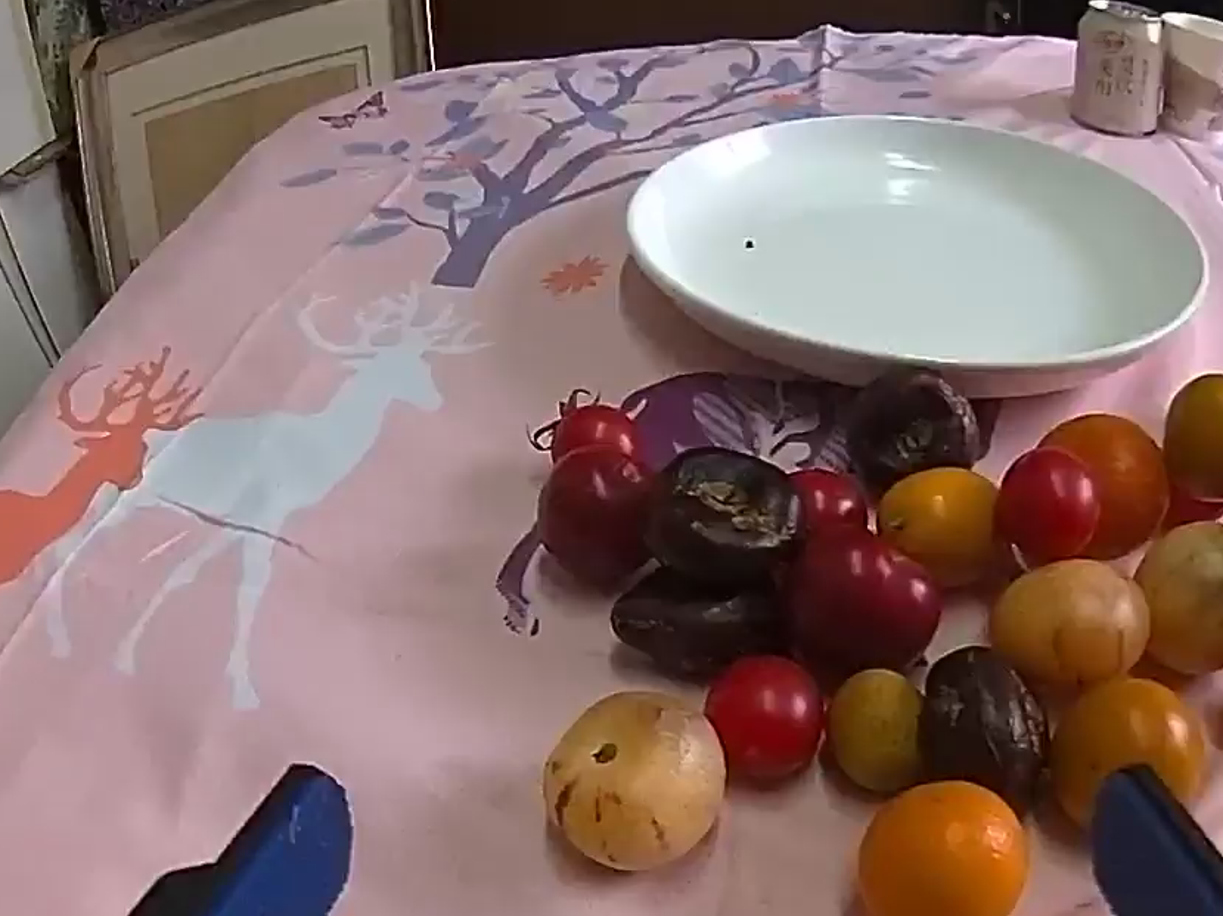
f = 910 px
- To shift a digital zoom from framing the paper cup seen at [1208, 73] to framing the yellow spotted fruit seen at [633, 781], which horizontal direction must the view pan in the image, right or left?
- Left
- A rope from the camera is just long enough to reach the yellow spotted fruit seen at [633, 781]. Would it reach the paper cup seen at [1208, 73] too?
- No
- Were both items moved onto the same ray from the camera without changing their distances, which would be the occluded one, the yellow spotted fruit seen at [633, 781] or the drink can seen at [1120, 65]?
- The drink can
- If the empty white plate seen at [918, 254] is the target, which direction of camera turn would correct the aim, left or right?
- Right
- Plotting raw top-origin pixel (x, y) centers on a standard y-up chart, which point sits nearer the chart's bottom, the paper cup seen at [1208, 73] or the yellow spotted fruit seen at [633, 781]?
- The paper cup
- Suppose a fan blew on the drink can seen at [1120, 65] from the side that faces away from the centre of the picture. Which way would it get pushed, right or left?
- Left
